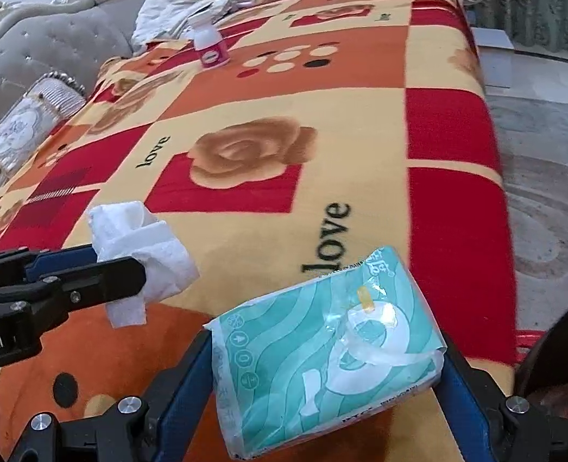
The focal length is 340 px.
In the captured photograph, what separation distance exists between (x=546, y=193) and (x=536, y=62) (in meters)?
1.135

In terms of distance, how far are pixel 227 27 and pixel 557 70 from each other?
5.364 feet

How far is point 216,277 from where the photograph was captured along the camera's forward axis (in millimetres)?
217

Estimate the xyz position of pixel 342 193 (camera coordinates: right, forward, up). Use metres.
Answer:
(0.041, 0.232, 0.027)

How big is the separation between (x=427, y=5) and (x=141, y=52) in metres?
1.316

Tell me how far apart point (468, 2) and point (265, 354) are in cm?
135.3

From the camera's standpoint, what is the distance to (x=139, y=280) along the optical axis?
0.475 ft

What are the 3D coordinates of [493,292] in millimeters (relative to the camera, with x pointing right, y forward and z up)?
(113, 154, -33)

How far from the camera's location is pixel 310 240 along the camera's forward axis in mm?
214

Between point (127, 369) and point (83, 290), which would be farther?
point (127, 369)

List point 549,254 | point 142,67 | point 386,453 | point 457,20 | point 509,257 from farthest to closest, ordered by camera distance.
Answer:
point 142,67
point 549,254
point 457,20
point 509,257
point 386,453

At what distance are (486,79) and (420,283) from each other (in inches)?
55.90

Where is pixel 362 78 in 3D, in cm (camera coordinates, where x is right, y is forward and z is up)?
(8.5, 34.6, 17.4)

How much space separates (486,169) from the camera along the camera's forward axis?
0.209 m

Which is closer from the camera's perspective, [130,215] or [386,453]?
[386,453]

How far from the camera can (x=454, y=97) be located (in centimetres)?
27.8

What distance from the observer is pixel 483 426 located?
0.191 feet

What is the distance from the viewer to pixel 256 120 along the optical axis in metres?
0.345

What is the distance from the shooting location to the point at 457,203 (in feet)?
0.644

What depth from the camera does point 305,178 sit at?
25.5cm

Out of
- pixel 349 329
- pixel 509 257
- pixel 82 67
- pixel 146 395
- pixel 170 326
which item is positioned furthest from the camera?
pixel 82 67

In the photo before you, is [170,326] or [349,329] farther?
[170,326]

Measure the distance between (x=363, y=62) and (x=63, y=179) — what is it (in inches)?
18.61
